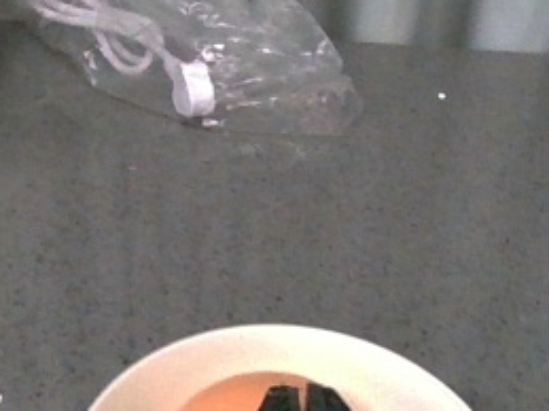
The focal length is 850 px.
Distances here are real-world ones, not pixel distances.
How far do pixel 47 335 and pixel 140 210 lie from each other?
0.329 feet

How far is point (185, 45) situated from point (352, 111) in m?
0.106

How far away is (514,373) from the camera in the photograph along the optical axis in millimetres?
330

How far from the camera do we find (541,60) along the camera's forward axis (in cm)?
61.6

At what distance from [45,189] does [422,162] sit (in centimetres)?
20.5

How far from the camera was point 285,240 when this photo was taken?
400 millimetres

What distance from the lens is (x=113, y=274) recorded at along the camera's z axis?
1.204ft

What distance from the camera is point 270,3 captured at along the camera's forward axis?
52.7 centimetres

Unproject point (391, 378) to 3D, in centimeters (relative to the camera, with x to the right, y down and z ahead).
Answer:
(3.5, 5.3, 26.2)

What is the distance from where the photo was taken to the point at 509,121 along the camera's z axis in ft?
1.731

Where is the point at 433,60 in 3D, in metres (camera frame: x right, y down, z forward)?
(0.111, -0.102, 0.608)

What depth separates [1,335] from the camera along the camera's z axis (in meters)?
0.327

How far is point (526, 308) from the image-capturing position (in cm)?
36.6

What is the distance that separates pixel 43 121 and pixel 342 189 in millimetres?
182

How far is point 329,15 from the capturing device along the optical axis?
0.650 meters

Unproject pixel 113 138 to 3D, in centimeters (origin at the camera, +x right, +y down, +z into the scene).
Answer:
(-9.2, -3.8, 47.9)

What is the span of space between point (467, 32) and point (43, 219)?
37.9 centimetres
